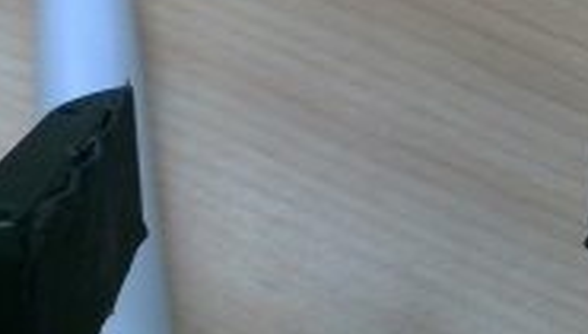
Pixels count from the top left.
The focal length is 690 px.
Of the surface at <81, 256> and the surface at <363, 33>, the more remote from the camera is the surface at <363, 33>.
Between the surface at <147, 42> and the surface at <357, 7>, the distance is 5.7 cm.
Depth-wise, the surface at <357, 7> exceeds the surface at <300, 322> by 2.7 cm.
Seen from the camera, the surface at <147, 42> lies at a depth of 18.1 cm.
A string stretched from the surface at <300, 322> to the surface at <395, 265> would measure 2.6 cm.
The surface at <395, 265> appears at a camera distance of 16.4 cm.
